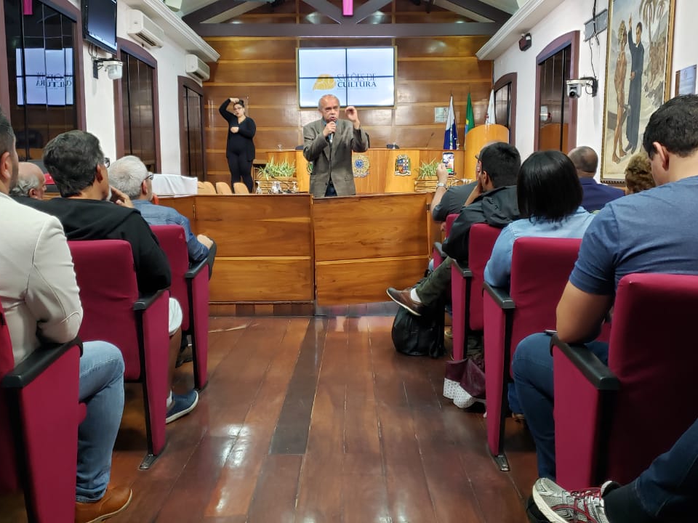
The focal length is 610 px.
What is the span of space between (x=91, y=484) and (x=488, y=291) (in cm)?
136

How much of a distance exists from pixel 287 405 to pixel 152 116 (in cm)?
641

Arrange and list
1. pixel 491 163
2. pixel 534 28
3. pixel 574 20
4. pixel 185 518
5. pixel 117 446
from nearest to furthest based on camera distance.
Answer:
pixel 185 518, pixel 117 446, pixel 491 163, pixel 574 20, pixel 534 28

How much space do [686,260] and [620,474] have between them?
17.1 inches

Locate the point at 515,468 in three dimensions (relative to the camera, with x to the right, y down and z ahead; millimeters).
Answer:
(554, 688, 2044)

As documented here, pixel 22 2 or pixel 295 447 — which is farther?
pixel 22 2

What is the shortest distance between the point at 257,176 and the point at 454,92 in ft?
12.8

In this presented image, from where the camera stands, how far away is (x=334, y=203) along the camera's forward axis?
163 inches

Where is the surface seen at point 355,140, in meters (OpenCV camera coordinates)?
(0.05, -0.97, 4.86)

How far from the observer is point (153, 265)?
1991mm

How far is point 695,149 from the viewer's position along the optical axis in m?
1.27

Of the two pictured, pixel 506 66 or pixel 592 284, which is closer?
pixel 592 284

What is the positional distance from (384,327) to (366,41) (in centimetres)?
767

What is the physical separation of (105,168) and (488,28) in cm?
891

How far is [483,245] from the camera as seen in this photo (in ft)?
7.84

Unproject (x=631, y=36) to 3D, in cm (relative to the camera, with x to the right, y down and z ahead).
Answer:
(236, -189, 519)

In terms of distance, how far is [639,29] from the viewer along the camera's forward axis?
16.5 ft

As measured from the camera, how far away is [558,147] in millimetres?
7266

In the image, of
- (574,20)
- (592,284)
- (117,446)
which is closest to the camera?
(592,284)

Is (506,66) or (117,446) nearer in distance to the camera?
(117,446)

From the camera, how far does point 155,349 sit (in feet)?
6.76

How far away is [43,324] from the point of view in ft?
4.34

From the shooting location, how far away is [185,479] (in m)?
1.95
